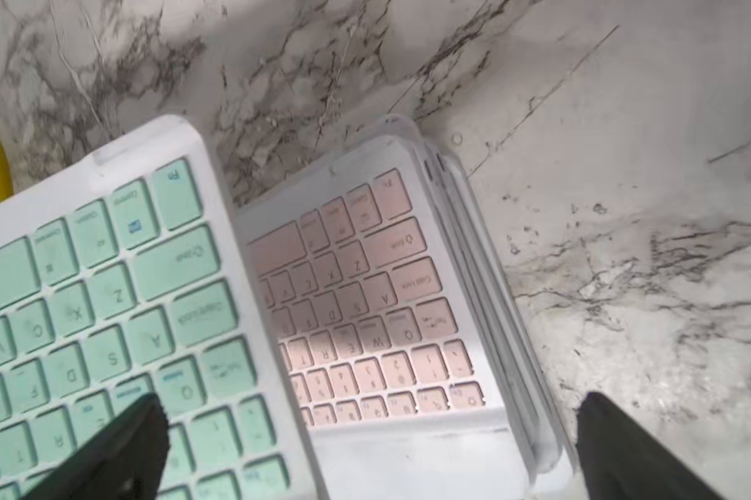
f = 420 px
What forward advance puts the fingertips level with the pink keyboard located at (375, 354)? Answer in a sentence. The pink keyboard located at (375, 354) lies ahead of the gripper tips, along the gripper axis, by 84mm.
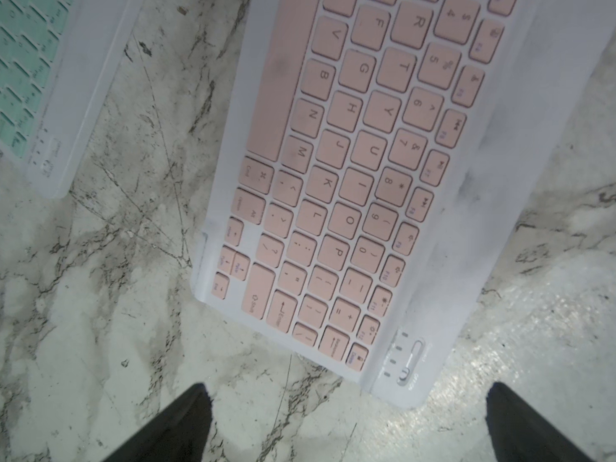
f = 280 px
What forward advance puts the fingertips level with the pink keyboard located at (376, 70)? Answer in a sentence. The pink keyboard located at (376, 70) lies ahead of the gripper tips, along the gripper axis, by 95mm.
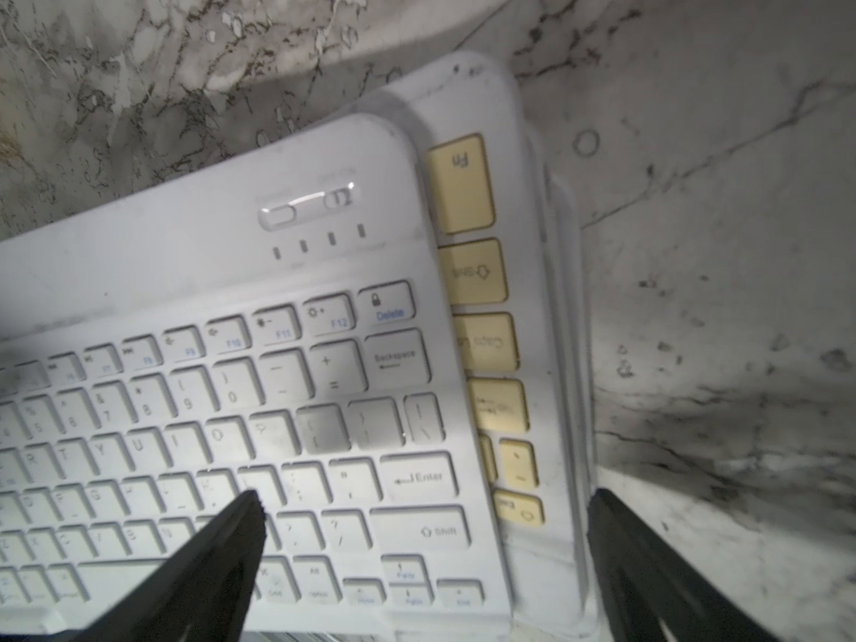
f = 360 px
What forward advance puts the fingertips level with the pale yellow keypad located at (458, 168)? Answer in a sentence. The pale yellow keypad located at (458, 168) lies ahead of the gripper tips, along the gripper axis, by 20mm.
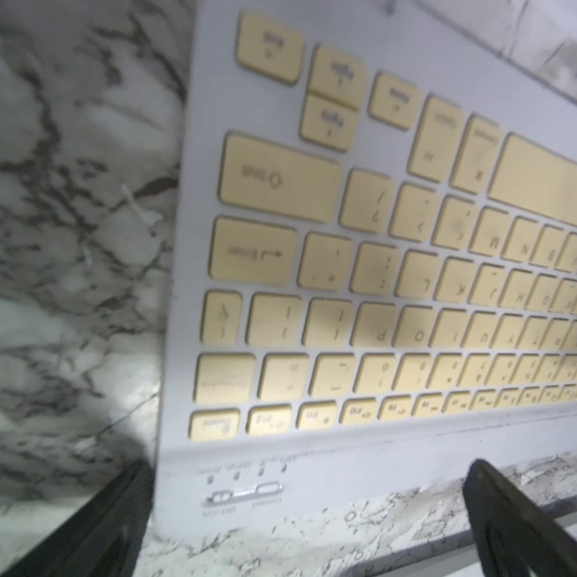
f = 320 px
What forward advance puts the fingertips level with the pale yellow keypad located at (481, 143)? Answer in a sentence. The pale yellow keypad located at (481, 143) lies ahead of the gripper tips, along the gripper axis, by 43mm.
